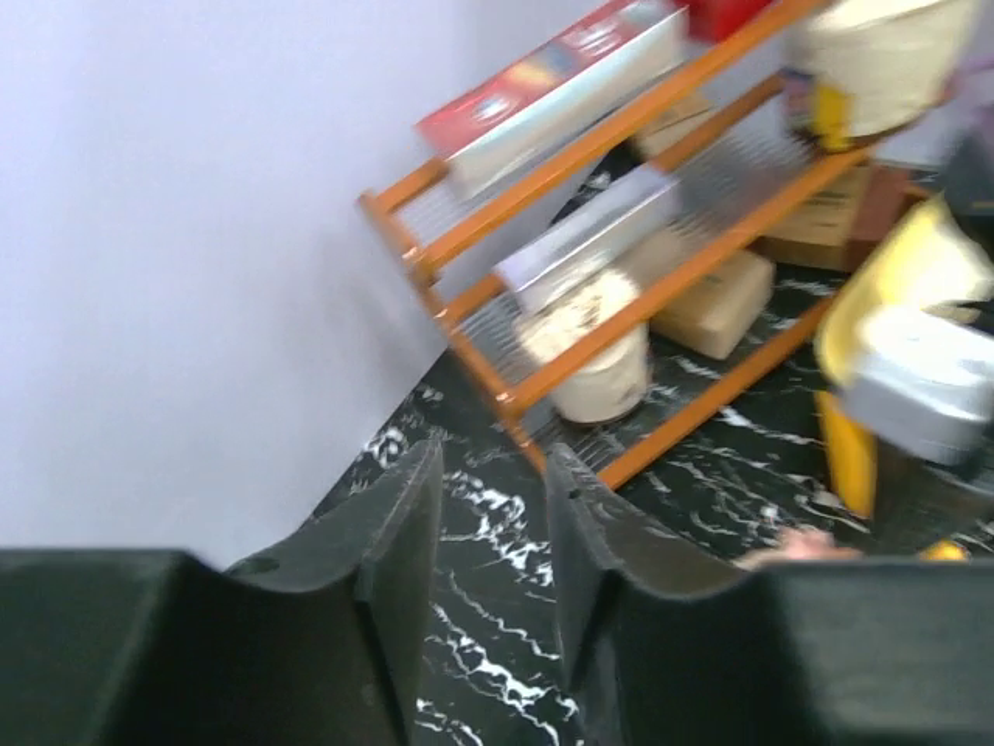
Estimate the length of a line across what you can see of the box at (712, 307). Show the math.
Real size: about 11.0 cm
Edge pixels: (684, 343), (755, 255)
Size in the image = sqrt((755 - 684)^2 + (343 - 255)^2) = 113 px
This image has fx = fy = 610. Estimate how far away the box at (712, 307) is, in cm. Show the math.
Depth = focal length * real size / size in the image = 610 * 11.0 / 113 = 59.4 cm
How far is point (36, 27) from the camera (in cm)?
36.9
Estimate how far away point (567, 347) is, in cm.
51.6
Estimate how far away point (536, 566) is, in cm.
56.7
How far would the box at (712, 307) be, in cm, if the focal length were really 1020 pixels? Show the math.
Depth = focal length * real size / size in the image = 1020 * 11.0 / 113 = 99.3 cm
